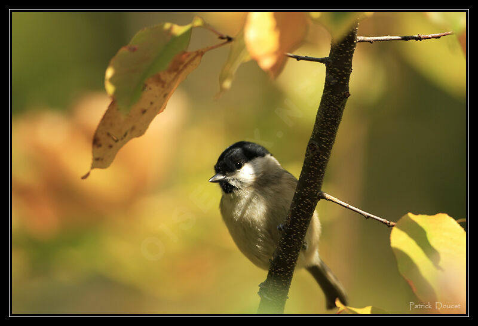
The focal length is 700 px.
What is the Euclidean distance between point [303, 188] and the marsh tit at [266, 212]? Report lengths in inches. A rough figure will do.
4
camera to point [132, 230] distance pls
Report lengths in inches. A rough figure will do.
14
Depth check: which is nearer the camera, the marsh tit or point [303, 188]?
point [303, 188]
